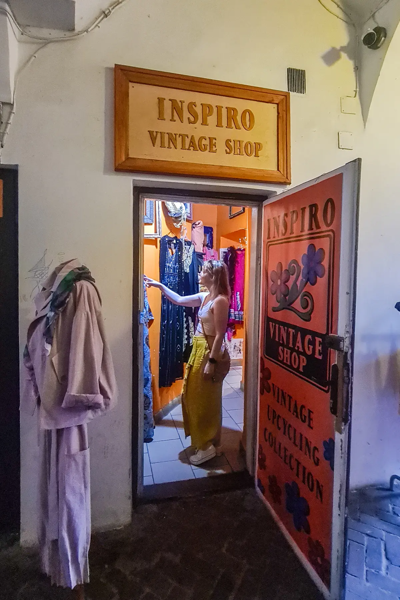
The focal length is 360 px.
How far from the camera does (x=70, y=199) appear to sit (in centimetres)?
193

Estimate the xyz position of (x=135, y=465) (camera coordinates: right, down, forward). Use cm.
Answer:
(-40, 103, 224)

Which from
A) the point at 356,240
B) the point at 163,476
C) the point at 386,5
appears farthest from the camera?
the point at 163,476

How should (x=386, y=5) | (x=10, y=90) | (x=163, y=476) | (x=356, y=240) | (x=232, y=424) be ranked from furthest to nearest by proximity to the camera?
1. (x=232, y=424)
2. (x=163, y=476)
3. (x=386, y=5)
4. (x=10, y=90)
5. (x=356, y=240)

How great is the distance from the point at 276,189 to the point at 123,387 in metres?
1.51

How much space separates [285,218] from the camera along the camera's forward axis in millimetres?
1986

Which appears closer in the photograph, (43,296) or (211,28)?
(43,296)

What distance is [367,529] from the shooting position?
216cm

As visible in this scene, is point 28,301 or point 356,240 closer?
point 356,240

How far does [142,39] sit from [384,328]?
2.30 meters

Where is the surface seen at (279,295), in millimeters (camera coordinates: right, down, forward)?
(453, -24, 2059)

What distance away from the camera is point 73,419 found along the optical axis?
136 centimetres

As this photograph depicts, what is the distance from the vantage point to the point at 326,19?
7.26 feet

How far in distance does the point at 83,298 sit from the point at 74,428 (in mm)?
500

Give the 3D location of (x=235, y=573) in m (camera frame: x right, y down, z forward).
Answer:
(0.18, 1.37, 1.81)

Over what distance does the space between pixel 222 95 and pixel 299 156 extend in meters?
0.59

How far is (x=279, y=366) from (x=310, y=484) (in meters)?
0.61

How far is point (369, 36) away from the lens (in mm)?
2145

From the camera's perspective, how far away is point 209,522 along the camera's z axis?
2172 mm

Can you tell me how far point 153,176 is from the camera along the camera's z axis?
2027 mm

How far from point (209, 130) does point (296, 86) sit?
0.63m

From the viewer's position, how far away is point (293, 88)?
219 centimetres

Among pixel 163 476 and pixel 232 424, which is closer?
pixel 163 476
